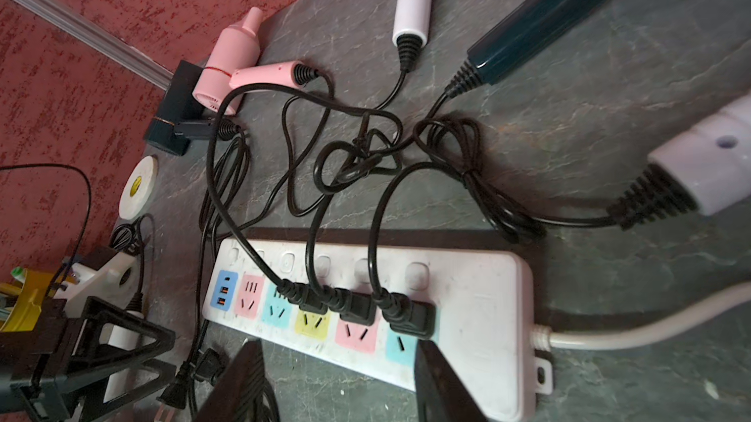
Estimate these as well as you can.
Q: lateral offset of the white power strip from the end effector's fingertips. Right: 7.8 centimetres
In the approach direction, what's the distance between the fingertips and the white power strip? Approx. 8.4 centimetres
